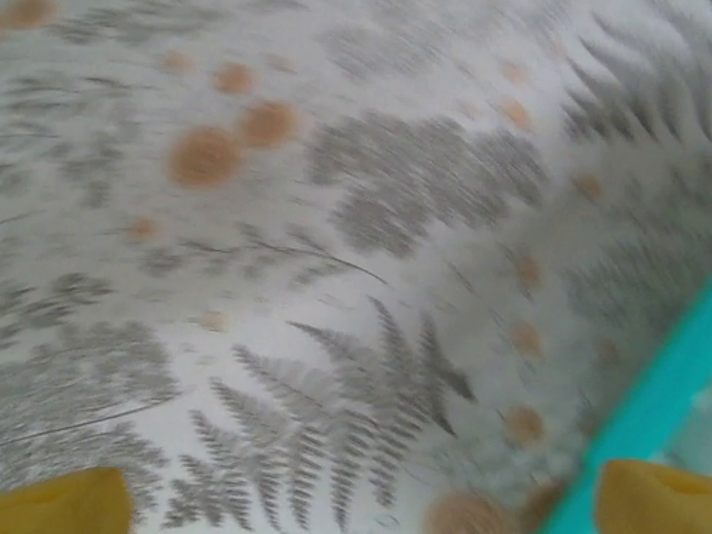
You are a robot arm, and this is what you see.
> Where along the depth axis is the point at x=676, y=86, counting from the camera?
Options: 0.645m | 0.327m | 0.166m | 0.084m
0.327m
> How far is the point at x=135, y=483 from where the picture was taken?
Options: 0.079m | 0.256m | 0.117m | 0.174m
0.256m
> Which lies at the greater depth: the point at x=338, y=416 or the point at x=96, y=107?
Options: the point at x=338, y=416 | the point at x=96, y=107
the point at x=96, y=107
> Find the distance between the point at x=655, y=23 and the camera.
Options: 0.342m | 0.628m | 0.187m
0.342m
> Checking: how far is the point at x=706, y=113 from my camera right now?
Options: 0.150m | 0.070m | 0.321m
0.321m
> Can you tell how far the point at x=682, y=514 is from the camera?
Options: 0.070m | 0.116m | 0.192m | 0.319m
0.070m
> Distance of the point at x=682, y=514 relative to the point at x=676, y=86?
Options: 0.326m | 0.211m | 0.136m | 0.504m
0.326m
